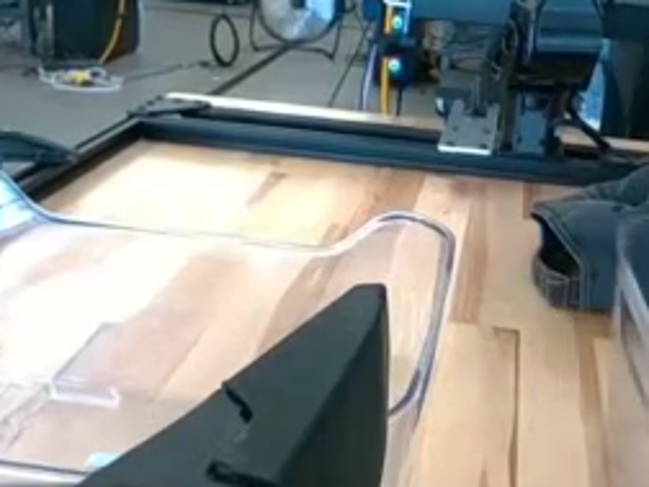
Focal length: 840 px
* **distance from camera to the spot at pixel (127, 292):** 51.1cm
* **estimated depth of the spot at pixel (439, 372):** 44.2cm
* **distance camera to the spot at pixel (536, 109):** 71.0cm
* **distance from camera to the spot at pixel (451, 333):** 47.7cm
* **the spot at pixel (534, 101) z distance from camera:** 70.9cm
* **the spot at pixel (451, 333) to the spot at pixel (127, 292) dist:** 19.0cm
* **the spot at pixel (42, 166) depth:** 66.1cm
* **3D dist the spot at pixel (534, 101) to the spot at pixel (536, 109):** 0.7cm
